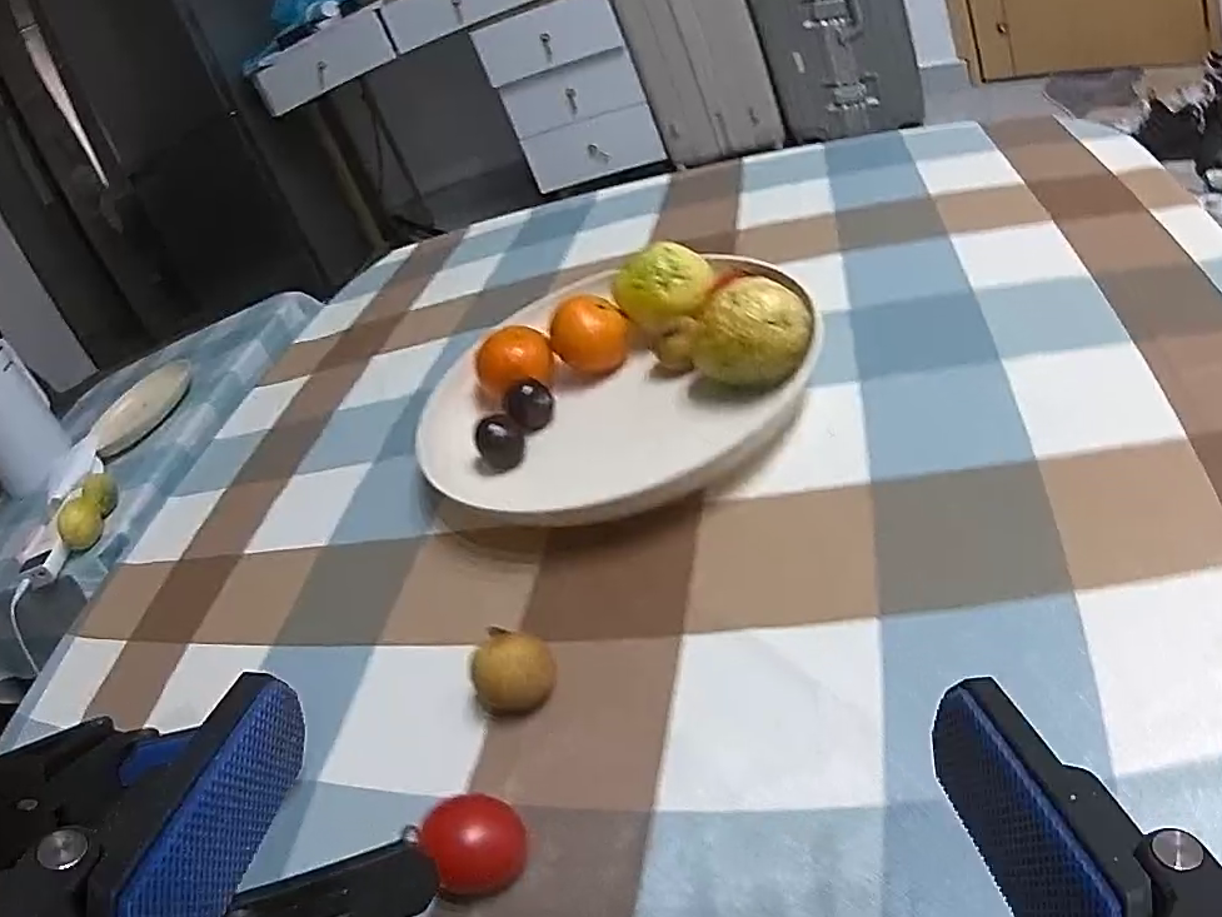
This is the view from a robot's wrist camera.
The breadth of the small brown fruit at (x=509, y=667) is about 28 millimetres.
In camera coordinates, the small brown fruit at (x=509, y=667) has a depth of 246 millimetres.
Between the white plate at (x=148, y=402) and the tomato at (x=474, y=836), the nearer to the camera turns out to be the tomato.
